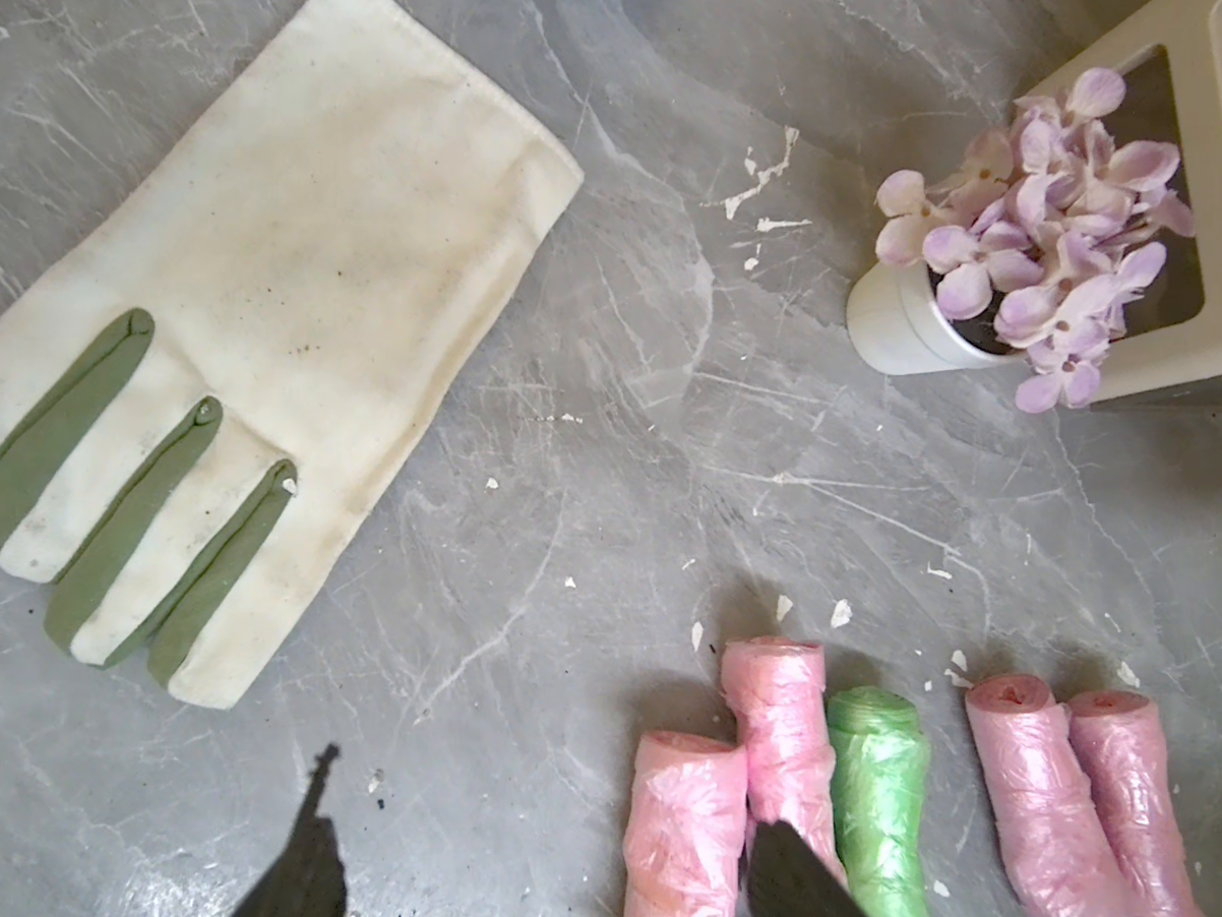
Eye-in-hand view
Q1. Which is the far one, the pink roll at (1056,854) or the glove?
A1. the pink roll

Q2. Could you tell me how long the glove is in the real world in mm? Roughly is fine. Spell it out.
A2. two hundred forty-four millimetres

